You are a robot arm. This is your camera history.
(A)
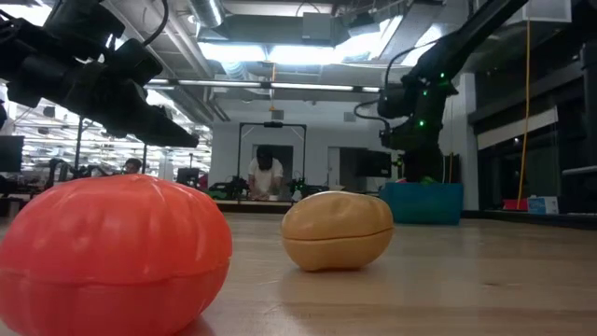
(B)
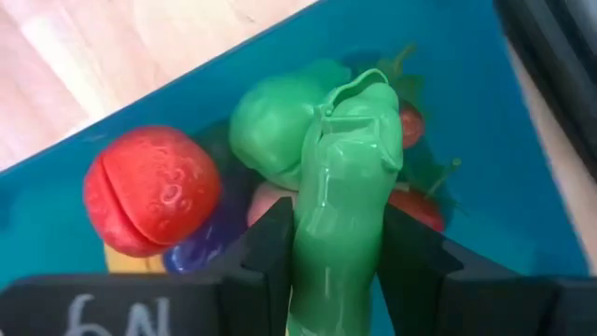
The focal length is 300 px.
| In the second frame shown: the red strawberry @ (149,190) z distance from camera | 3.5 inches |
